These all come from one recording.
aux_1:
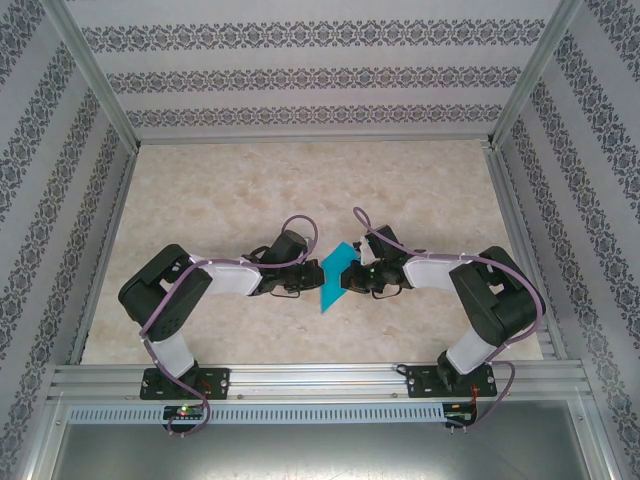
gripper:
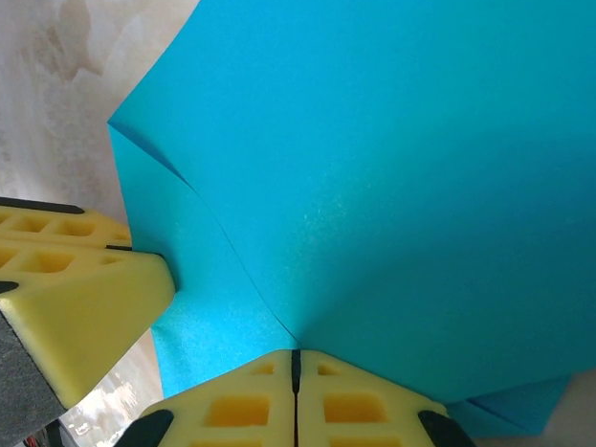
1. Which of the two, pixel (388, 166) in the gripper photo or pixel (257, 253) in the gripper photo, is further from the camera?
pixel (257, 253) in the gripper photo
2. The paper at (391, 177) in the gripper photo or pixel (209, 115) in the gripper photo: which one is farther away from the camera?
pixel (209, 115) in the gripper photo
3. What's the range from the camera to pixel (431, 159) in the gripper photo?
around 61 mm
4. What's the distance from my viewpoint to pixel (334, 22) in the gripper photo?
around 66 mm
